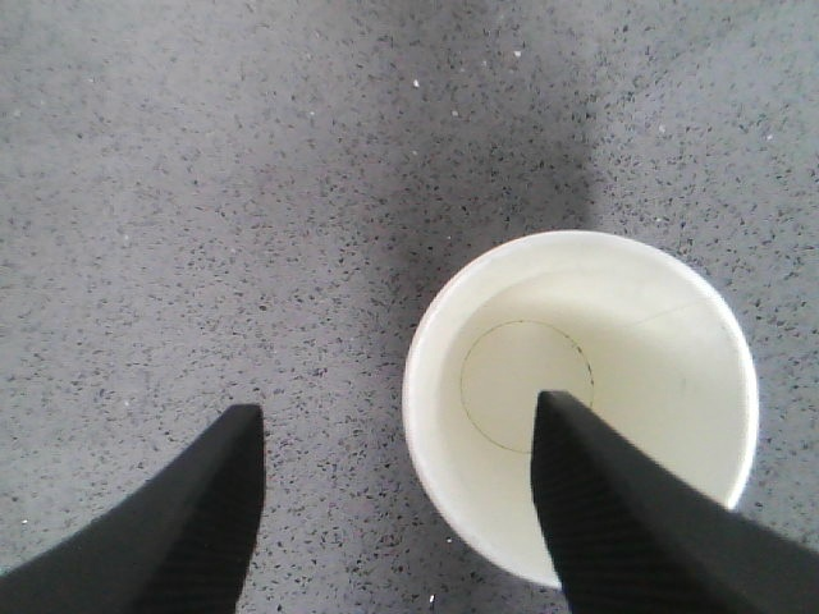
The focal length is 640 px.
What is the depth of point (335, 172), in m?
0.319
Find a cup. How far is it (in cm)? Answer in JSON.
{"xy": [595, 316], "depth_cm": 22.5}
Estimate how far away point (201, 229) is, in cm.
32.2
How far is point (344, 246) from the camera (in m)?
0.312
